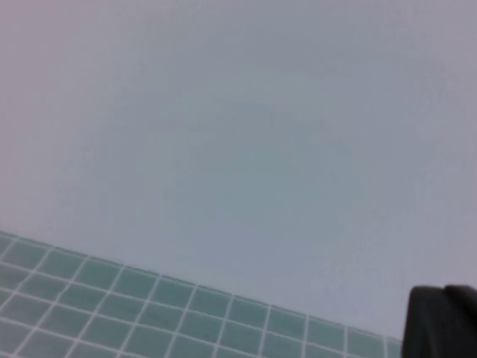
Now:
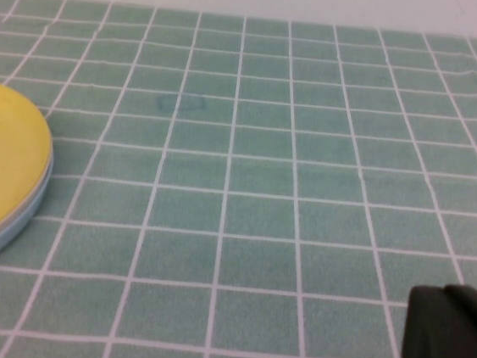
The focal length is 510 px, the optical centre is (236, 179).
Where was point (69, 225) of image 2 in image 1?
out of view
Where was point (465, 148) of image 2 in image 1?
out of view
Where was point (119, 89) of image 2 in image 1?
out of view
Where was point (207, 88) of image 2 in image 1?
out of view
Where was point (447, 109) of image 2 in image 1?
out of view
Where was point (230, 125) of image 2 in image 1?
out of view
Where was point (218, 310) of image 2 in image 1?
out of view
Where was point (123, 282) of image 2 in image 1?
out of view
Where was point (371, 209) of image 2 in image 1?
out of view
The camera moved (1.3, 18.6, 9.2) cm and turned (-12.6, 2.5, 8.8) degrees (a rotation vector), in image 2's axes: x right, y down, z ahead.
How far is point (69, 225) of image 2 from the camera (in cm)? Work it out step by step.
In image 1: out of view, so can't triangulate
Estimated depth ≈ 30.0 cm
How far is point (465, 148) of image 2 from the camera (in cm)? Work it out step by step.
In image 1: out of view, so can't triangulate
Estimated depth ≈ 38.9 cm
